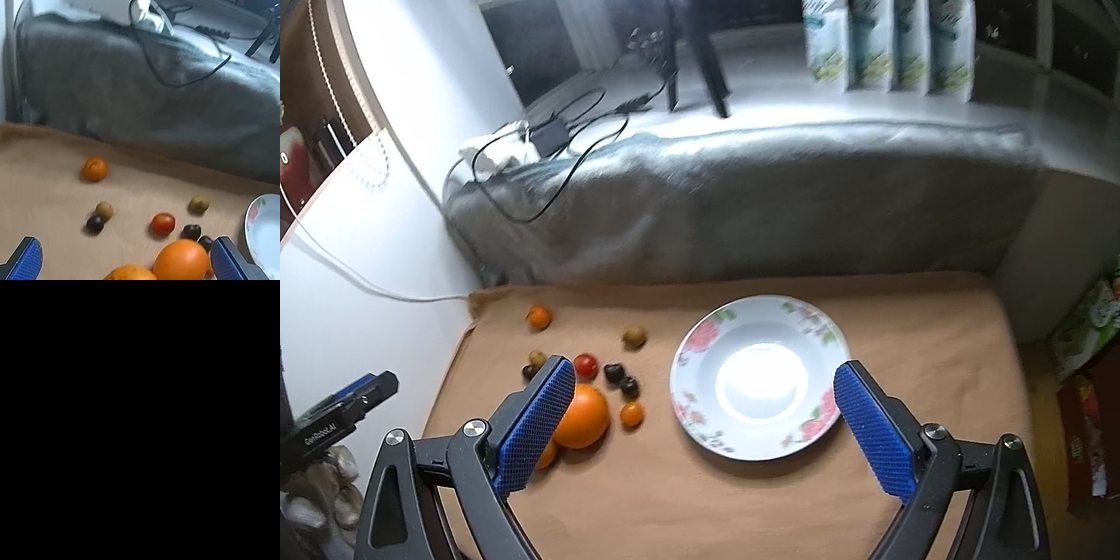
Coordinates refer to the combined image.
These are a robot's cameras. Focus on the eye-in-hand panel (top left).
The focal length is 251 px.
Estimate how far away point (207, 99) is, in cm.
32.5
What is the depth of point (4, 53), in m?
0.315
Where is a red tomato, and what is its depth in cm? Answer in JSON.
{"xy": [163, 223], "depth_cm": 33.3}
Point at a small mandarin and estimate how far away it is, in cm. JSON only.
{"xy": [95, 168], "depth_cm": 36.6}
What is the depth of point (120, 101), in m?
0.352
